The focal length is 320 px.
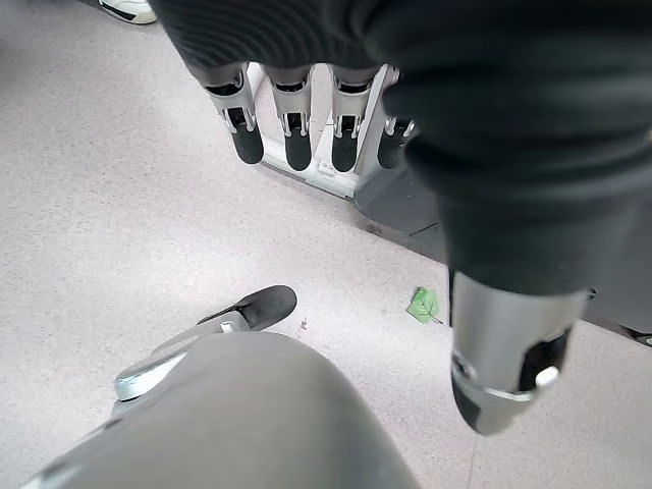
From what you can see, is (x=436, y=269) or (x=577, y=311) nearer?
(x=577, y=311)

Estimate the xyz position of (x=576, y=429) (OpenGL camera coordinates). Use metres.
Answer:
(0.549, -0.377, -0.723)

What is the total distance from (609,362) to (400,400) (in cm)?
57.2

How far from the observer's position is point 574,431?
0.720 m

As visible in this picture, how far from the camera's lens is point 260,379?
180 millimetres

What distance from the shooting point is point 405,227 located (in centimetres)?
59.6

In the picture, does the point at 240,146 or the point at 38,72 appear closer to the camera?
the point at 240,146

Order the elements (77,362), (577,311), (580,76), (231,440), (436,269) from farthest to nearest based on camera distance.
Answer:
(436,269) > (77,362) > (231,440) > (577,311) > (580,76)

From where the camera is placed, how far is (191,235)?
58.2 cm

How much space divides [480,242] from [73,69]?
783mm

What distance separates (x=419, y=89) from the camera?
57mm

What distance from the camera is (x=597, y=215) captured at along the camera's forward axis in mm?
56

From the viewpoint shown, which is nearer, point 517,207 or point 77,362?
point 517,207

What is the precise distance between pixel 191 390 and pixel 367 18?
189 millimetres

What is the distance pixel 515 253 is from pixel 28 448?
0.710m

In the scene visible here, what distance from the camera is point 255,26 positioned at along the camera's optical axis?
0.072 m

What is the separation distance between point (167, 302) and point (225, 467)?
50.3cm

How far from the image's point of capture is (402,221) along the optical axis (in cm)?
57.4

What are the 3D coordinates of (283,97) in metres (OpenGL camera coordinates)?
(-0.022, 0.074, -0.145)

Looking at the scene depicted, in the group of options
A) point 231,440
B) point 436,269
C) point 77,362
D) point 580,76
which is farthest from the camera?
point 436,269

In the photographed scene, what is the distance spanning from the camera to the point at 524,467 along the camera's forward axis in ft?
2.209

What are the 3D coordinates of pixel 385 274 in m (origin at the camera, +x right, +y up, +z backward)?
(0.110, -0.025, -0.664)

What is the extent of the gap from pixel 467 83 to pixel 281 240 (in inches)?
22.97
